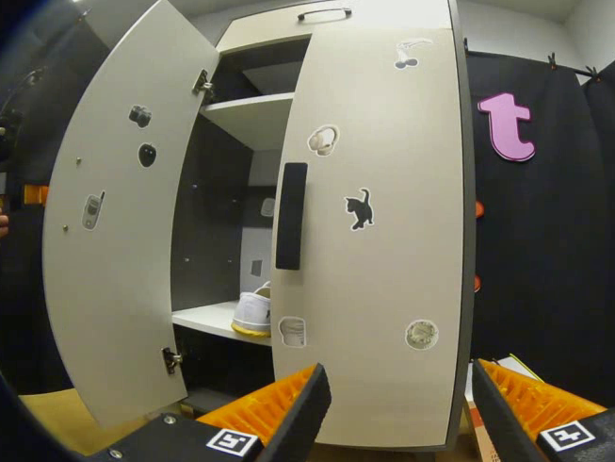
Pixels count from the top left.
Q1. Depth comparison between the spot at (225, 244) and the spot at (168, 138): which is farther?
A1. Looking at the spot at (225, 244) and the spot at (168, 138), the one further back is the spot at (225, 244).

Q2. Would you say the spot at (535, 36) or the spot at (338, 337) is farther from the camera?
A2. From the camera's viewpoint, the farther of the spot at (535, 36) and the spot at (338, 337) is the spot at (535, 36).

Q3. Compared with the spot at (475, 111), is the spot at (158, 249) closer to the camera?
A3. Yes.

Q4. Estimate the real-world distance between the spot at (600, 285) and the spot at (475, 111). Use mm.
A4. The distance from the spot at (600, 285) to the spot at (475, 111) is 726 millimeters.

